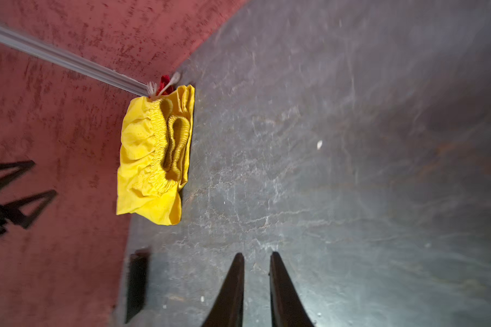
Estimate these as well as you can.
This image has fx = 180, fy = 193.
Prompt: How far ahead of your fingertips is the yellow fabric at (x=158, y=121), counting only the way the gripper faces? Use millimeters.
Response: ~347 mm

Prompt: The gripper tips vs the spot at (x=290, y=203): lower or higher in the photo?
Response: Lower

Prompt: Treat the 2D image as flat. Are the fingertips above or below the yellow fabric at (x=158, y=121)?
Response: Below

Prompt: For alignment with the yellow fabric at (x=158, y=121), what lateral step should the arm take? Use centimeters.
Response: Left by 21 cm

